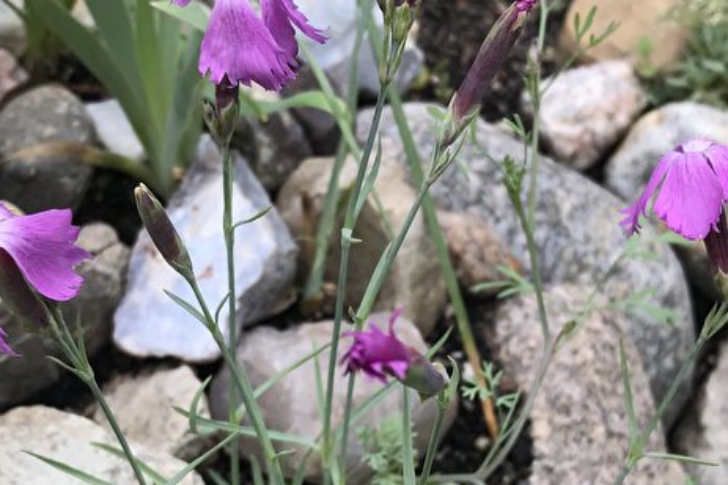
true width of the white rock at x=209, y=263 ... 2.5 inches
the white rock at x=209, y=263 camera range ... 20.0 inches
the white rock at x=209, y=263 to the limestone rock at x=565, y=233 straight line ... 5.2 inches
